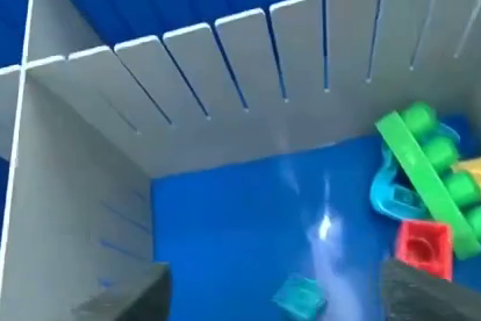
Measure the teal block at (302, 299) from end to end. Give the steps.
Real size ≈ 3.8 cm
Opposite edges: (282, 283), (317, 311)
Size in the image = √((317 − 282)² + (311 − 283)²) = 45 px
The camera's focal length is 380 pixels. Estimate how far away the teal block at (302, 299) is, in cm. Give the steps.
Depth = focal length × real size ÷ size in the image = 380 × 3.8 ÷ 45 = 32.1 cm
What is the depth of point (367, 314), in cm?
31.3
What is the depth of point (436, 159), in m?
0.298
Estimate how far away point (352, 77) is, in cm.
28.2
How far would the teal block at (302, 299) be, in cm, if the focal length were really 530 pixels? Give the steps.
Depth = focal length × real size ÷ size in the image = 530 × 3.8 ÷ 45 = 44.8 cm
